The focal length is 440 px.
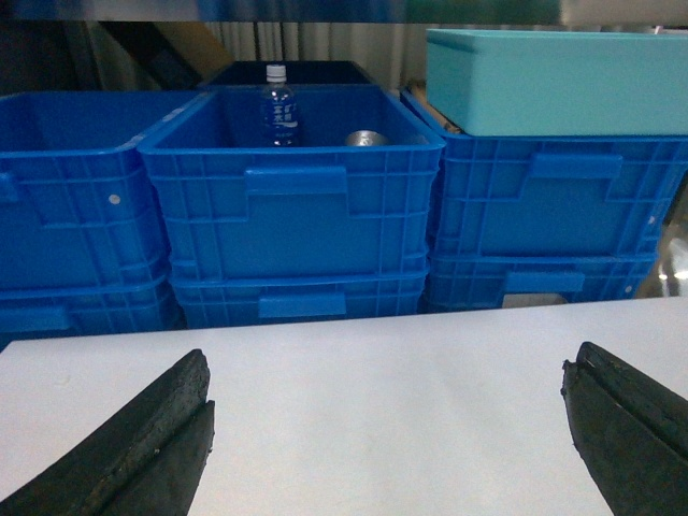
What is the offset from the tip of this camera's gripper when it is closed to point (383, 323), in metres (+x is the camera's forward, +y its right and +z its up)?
(0.430, 0.025, -0.042)

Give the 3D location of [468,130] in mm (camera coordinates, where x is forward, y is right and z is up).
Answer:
(484, 126, 156)

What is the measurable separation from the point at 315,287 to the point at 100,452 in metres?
0.452

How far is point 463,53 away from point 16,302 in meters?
0.572

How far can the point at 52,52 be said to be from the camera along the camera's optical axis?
969 millimetres

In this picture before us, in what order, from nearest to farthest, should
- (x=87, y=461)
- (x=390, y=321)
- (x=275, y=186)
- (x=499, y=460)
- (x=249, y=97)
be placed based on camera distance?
(x=87, y=461) → (x=499, y=460) → (x=275, y=186) → (x=390, y=321) → (x=249, y=97)

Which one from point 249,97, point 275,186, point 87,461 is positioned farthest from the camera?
point 249,97

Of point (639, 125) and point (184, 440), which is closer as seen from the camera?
point (184, 440)

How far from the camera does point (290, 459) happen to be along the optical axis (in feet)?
1.208

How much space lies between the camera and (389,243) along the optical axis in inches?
20.04

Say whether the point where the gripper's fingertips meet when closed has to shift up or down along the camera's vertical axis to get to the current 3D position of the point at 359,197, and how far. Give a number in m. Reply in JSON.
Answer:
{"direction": "up", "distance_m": 0.102}

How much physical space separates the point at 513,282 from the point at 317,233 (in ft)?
0.896

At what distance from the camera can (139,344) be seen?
49.1 cm

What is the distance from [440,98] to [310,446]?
452 millimetres

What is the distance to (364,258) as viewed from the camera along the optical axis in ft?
1.689

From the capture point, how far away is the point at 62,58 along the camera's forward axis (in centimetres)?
99.5

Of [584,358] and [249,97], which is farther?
[249,97]

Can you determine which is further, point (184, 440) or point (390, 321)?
point (390, 321)

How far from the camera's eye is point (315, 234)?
49.1cm

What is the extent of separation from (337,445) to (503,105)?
1.264 feet

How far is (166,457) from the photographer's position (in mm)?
84

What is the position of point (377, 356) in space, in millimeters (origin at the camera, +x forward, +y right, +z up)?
(479, 25, -95)

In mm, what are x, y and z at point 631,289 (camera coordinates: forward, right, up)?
(613, 392, -28)

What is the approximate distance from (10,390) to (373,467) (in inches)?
14.57

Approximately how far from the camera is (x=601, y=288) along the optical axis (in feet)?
1.981

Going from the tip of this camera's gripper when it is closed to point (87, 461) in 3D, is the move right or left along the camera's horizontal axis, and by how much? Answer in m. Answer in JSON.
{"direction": "left", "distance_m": 0.053}

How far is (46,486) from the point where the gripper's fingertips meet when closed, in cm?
6.7
